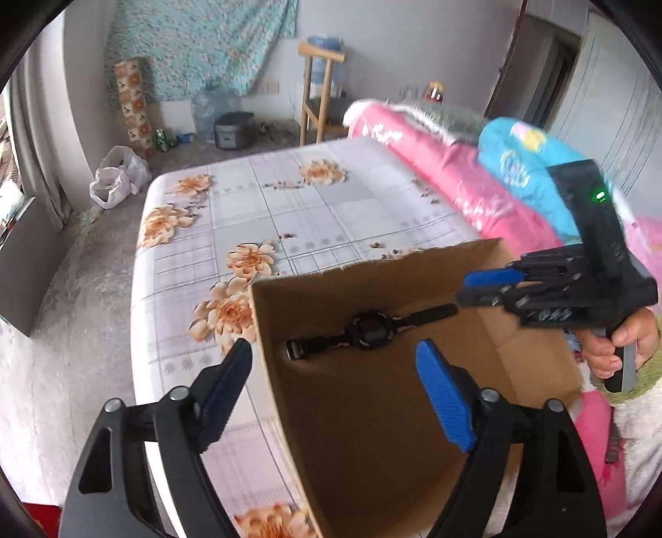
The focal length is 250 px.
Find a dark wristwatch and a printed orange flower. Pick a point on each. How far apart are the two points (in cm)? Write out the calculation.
Dark wristwatch: pixel (371, 329), depth ≈ 27.7 cm
Printed orange flower: pixel (249, 260), depth ≈ 35.0 cm
Difference across the image ≈ 18.2 cm
Depth difference = 35.0 - 27.7 = 7.3 cm
Distance = √(difference across the image² + depth difference²) = √(18.2² + 7.3²) = 19.6 cm
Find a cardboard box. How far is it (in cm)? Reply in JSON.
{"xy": [375, 462], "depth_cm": 21.4}
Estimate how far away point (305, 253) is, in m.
0.369
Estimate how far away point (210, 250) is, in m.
0.353
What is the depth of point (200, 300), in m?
0.302
